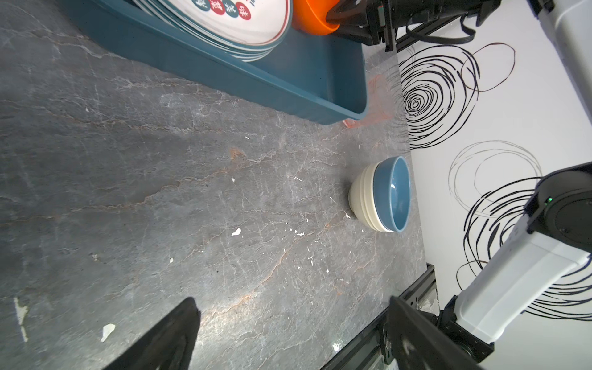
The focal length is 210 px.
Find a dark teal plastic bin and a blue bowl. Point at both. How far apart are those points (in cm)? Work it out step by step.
Dark teal plastic bin: pixel (307, 80), depth ≈ 33.6 cm
Blue bowl: pixel (387, 194), depth ≈ 30.2 cm
Offset in the image plane ≈ 20.8 cm
Depth offset = 33.6 − 30.2 = 3.4 cm
Distance = √(offset in the image plane² + depth offset²) = √(20.8² + 3.4²) = 21.1 cm
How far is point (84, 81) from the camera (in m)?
0.157
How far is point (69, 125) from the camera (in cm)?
14.8
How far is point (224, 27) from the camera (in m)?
0.196
